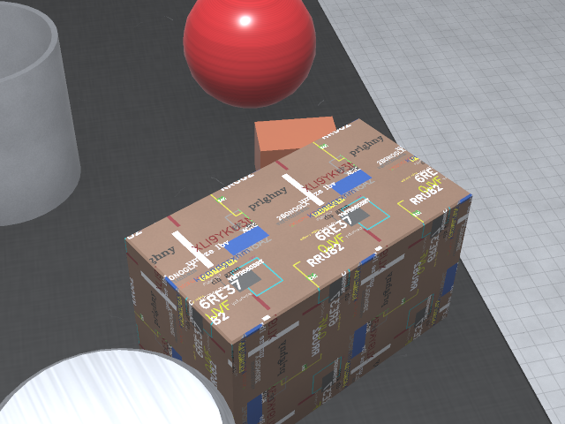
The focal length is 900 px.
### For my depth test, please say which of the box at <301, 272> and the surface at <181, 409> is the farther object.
the box at <301, 272>

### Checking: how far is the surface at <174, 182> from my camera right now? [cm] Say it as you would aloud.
fifty centimetres

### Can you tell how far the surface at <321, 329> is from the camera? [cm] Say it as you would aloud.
thirty-five centimetres

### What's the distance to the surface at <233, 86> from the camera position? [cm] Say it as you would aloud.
fifty-two centimetres

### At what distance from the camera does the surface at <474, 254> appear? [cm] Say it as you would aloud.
one hundred fifty-eight centimetres

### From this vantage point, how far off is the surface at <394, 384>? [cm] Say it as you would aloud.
forty centimetres

